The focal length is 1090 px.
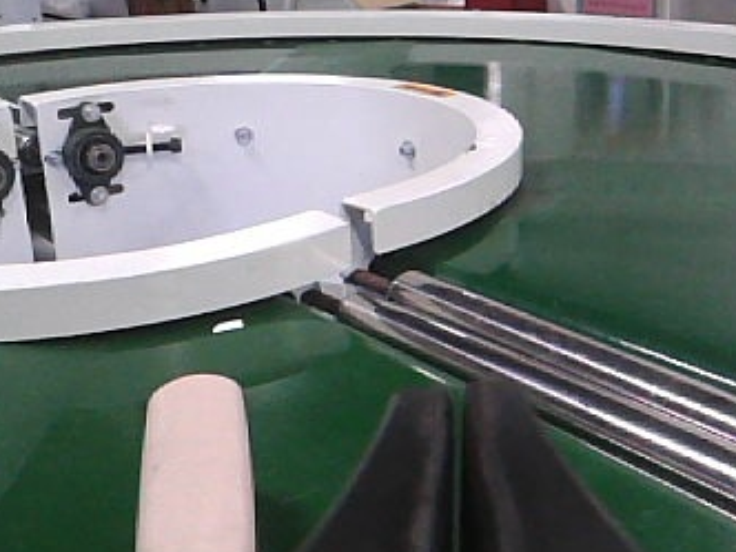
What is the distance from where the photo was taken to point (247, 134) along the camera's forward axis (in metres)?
1.162

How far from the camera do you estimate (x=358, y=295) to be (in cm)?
68.0

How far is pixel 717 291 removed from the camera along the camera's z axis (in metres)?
0.655

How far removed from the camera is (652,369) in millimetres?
565

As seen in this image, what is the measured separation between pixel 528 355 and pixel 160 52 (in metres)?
1.180

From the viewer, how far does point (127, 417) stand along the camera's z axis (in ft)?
1.805

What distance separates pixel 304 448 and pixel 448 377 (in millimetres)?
98

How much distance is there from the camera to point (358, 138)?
1.114m

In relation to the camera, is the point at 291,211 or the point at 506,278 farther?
the point at 291,211

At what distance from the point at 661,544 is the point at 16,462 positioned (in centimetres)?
28.6

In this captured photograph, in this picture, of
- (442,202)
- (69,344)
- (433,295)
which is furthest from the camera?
(442,202)

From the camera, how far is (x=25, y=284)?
62.4 centimetres

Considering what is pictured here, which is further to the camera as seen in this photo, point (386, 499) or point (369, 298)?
point (369, 298)

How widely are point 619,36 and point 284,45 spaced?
0.497m

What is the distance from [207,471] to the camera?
387 mm

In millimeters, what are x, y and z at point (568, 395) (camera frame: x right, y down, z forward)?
(100, 59, 544)

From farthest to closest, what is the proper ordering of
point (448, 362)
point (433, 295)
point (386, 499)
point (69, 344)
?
point (433, 295), point (69, 344), point (448, 362), point (386, 499)

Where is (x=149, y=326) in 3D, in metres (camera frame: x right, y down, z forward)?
(-0.126, 0.029, 0.650)

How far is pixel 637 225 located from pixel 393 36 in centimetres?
93.5

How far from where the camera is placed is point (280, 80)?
114.4 centimetres

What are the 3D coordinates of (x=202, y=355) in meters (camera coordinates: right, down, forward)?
(-0.089, 0.043, 0.608)

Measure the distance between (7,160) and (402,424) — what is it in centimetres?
101.4

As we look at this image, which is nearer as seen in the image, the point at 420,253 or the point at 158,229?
the point at 420,253
